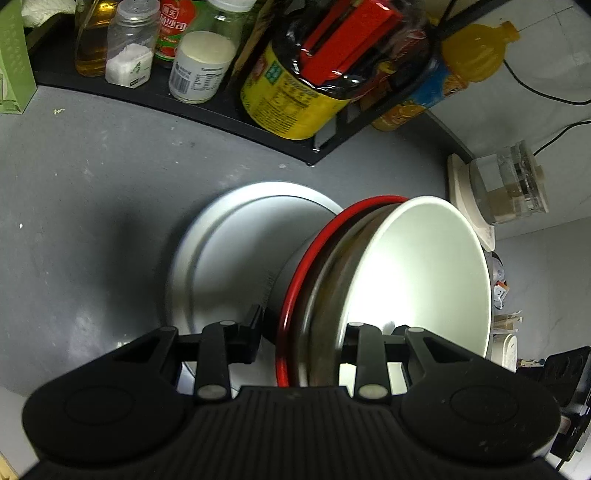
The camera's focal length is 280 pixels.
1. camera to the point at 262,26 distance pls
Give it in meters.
About 0.194 meters.
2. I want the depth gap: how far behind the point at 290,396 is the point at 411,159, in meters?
The point at 411,159 is 0.381 meters farther back.
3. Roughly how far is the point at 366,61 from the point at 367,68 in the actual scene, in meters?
0.008 meters
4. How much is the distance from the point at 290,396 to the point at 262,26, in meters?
The distance is about 0.273 meters.
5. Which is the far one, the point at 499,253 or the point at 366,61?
The point at 499,253 is the more distant one.
